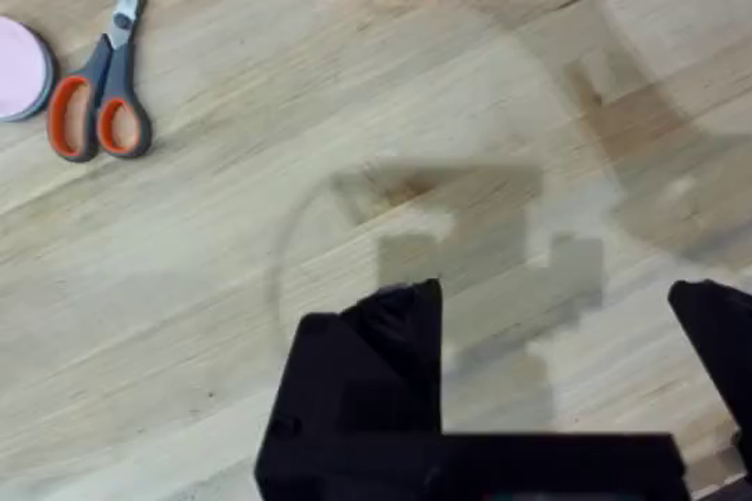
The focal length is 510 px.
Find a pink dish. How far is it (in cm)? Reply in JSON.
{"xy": [21, 70], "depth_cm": 40.6}
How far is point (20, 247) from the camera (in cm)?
42.4
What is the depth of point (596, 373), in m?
0.45
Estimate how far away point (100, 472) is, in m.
0.44
